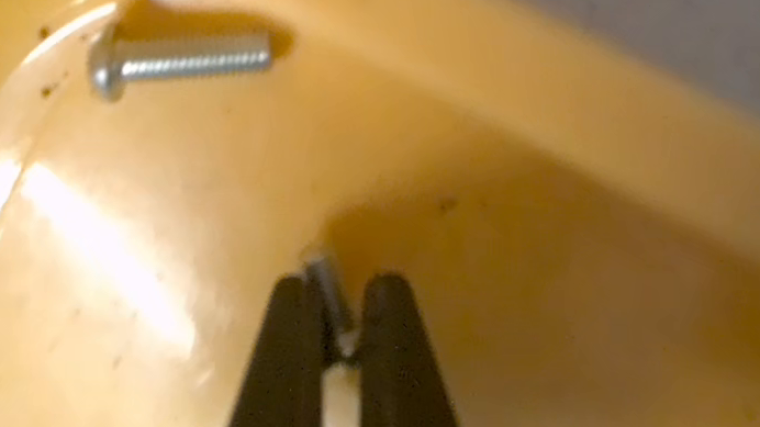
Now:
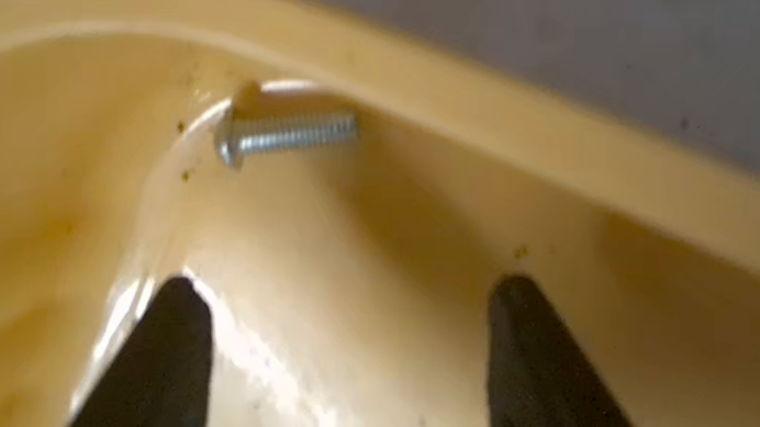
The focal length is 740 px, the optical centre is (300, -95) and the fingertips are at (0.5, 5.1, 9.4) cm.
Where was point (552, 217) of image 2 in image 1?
[488, 171]
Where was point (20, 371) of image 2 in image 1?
out of view
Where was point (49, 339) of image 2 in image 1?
out of view
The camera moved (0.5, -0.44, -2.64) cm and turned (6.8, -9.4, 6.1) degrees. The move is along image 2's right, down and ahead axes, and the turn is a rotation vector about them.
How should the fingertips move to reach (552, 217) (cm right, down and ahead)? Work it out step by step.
Same point in image 1: (488, 171)
Lens distortion: small
Without the rotation = (488, 171) rotated by (-6.8, 9.4, -6.1) degrees = (674, 265)
Shift in x = 674 - 552 = 122 px
Pixels from centre = 674 - 300 = 374 px
Depth = (focal length * move right - pixels from centre * move ahead) / shift = (740 * 0.5 - 374 * (-2.64)) / 122 = (370 - (-987.36)) / 122 = 1357.36 / 122 = 11.1 cm
Right of the camera: about 3.8 cm
Down from the camera: about 4.4 cm
From the fingertips = (right, down, depth) - fingertips = (3.8, 4.4, 11.1) - (0.5, 5.1, 9.4) = (3.3, -0.7, 1.7) cm
Between the fingers? no
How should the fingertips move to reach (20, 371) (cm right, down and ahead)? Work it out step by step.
Same point in image 1: out of view, so can't triangulate
Estimated depth: about 11.8 cm
Right of the camera: about -4.5 cm
Down from the camera: about 7.0 cm
From the fingertips = (right, down, depth) - fingertips = (-4.5, 7.0, 11.8) - (0.5, 5.1, 9.4) = (-5.0, 1.9, 2.4) cm
Between the fingers? no
